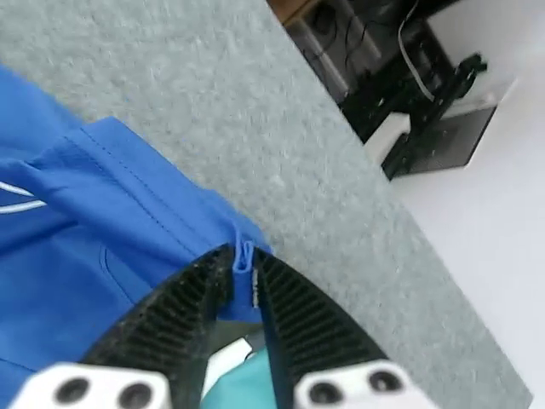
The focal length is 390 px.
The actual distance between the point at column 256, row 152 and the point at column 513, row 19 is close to 39 in.
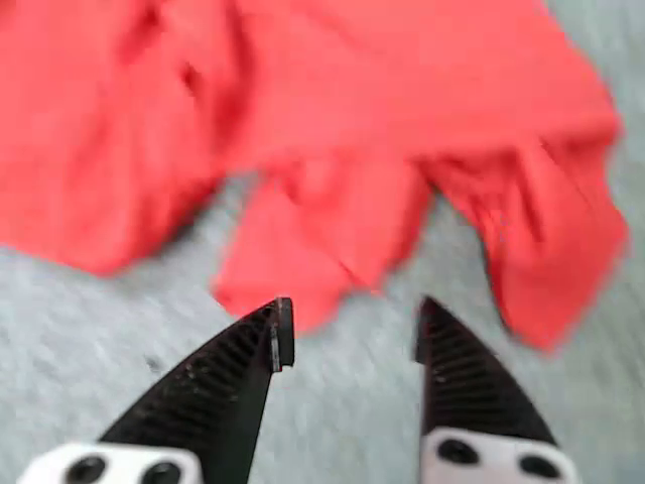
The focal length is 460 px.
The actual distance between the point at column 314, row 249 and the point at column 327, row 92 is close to 3 in.
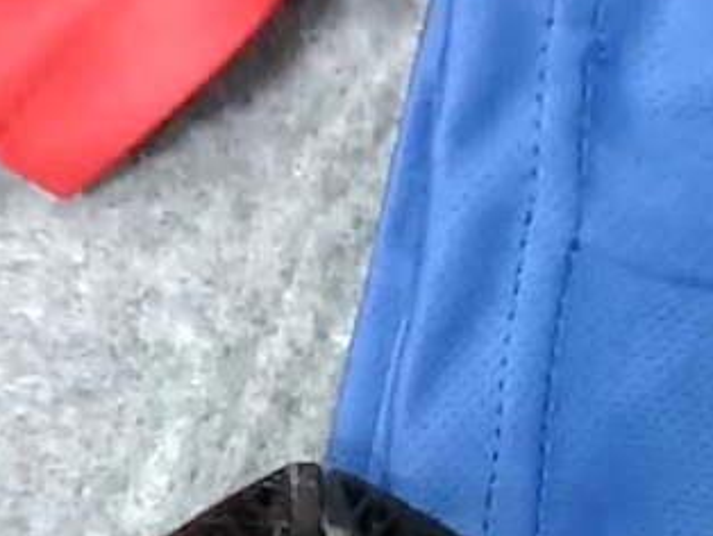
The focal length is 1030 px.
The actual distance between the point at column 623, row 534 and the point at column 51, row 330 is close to 3 in.
